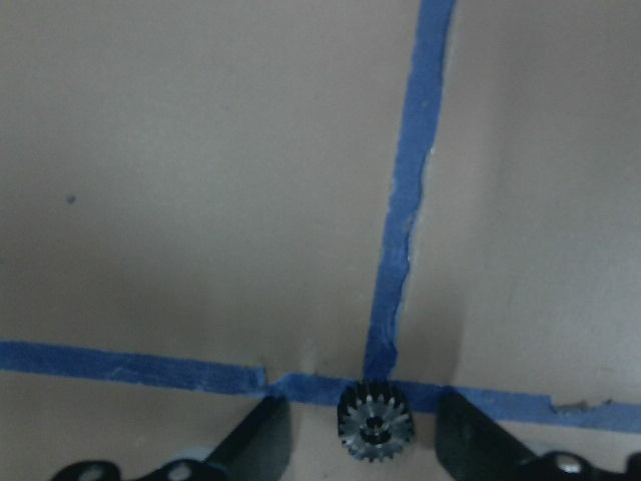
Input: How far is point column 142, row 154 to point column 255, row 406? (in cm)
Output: 8.1 cm.
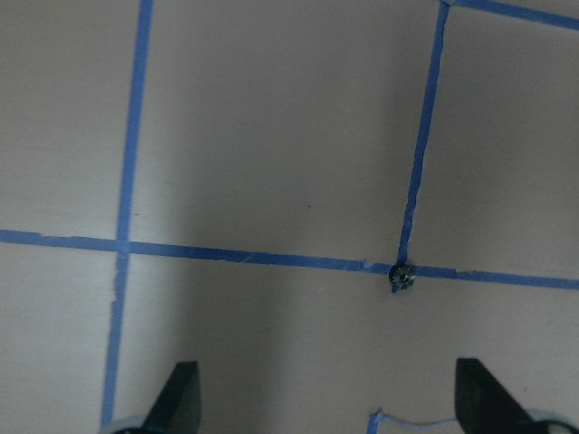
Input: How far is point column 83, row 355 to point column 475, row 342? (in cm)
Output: 35.8 cm.
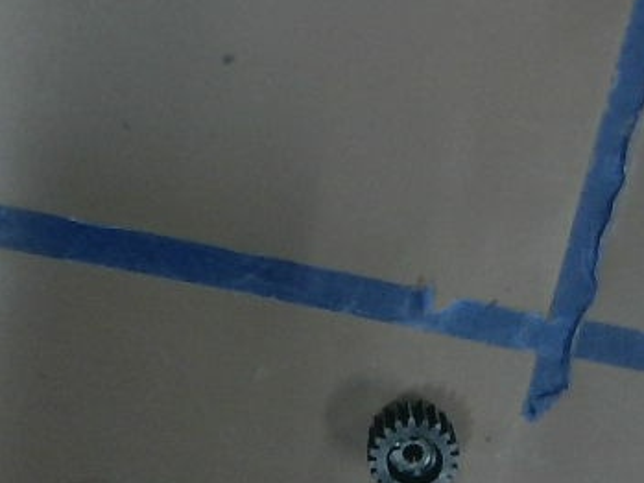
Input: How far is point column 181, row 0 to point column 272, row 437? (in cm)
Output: 10.7 cm.
